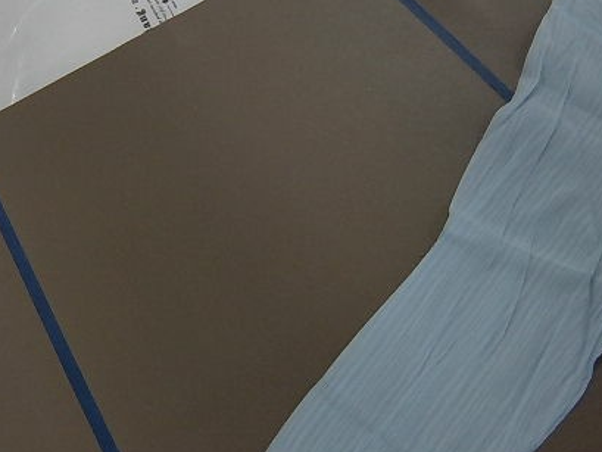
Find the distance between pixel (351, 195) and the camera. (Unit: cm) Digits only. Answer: 54
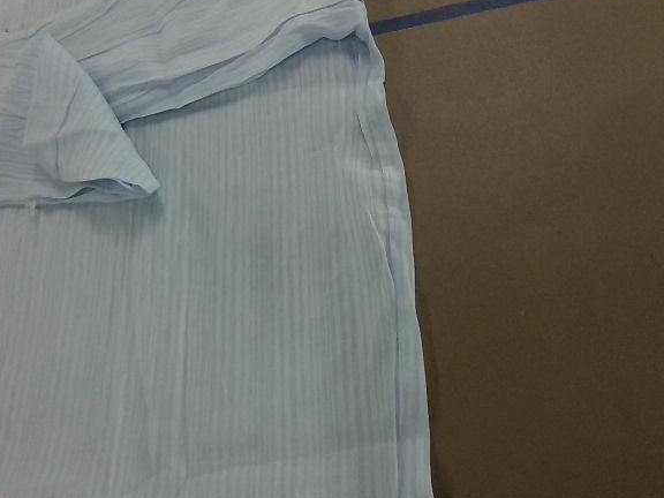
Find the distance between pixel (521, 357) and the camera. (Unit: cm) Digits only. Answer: 26
